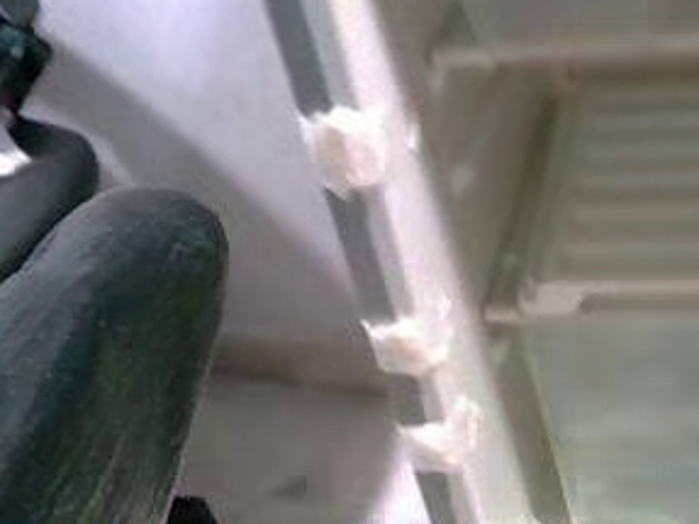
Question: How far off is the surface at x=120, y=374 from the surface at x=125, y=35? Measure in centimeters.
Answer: 100.1

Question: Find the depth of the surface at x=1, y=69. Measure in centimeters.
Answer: 89.7

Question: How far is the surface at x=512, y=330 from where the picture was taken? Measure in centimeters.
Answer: 58.0

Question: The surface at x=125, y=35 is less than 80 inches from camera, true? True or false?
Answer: True.

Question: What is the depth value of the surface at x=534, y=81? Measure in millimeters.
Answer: 678

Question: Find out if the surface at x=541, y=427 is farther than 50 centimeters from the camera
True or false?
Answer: True.

